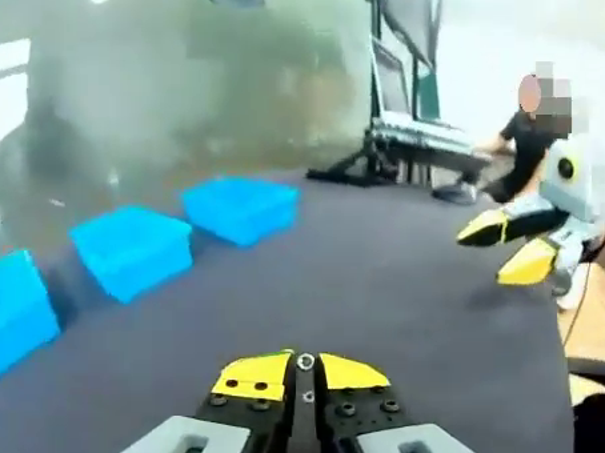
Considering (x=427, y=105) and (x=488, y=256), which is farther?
(x=427, y=105)

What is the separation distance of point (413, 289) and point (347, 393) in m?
0.235

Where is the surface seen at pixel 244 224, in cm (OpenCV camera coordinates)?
(-7.7, -0.3, 37.1)

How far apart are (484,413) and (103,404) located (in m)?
0.274

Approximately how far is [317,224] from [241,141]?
15.53 inches

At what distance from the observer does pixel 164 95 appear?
0.502m

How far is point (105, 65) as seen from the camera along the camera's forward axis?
0.370 metres

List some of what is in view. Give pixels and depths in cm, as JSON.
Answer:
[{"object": "dark table", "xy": [407, 287], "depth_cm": 28.9}]

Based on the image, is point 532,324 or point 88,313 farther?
point 88,313

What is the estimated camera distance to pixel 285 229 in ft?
1.428

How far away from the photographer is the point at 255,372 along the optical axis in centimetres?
8.6

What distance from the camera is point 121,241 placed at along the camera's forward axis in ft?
1.110

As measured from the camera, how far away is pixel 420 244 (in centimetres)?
38.4

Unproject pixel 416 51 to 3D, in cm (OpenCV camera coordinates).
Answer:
(37.6, -59.1, 76.3)

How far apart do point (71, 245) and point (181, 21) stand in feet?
1.667

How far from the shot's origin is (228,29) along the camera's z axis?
56.8 centimetres

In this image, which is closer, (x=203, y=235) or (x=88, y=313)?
(x=88, y=313)

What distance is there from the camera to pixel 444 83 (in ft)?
6.355
